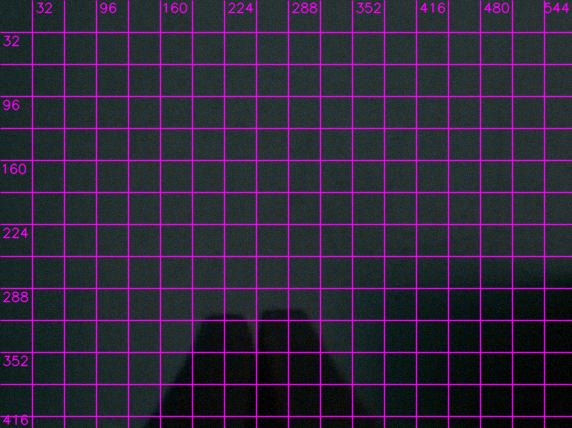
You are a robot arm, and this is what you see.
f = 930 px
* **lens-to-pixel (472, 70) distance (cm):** 29.8
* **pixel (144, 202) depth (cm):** 25.8
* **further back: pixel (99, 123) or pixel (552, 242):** pixel (552, 242)
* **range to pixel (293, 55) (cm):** 27.8
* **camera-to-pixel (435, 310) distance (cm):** 28.4
